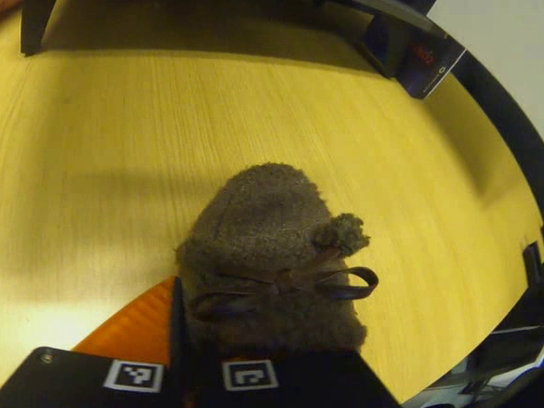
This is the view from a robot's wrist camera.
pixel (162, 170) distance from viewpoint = 18.0 cm
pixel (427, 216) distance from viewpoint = 26.0 cm
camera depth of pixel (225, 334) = 10.4 cm
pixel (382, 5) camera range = 23.3 cm
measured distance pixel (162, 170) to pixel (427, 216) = 23.8 cm
